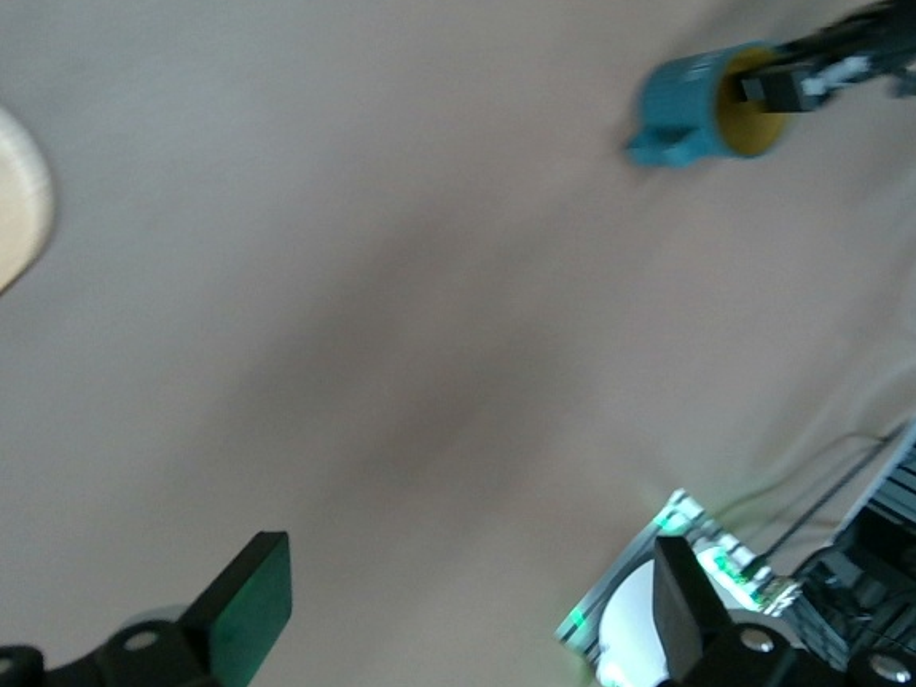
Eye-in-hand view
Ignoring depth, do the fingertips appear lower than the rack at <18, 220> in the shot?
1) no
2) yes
2) yes
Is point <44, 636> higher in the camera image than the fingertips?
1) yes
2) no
2) no
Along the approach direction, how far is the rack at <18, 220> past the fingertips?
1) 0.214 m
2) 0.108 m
1) 0.214 m
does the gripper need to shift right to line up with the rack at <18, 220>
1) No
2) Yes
1) No
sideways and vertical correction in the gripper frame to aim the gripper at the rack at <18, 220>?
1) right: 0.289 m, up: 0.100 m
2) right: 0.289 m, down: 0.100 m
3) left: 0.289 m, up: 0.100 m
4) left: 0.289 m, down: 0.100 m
3) left: 0.289 m, up: 0.100 m
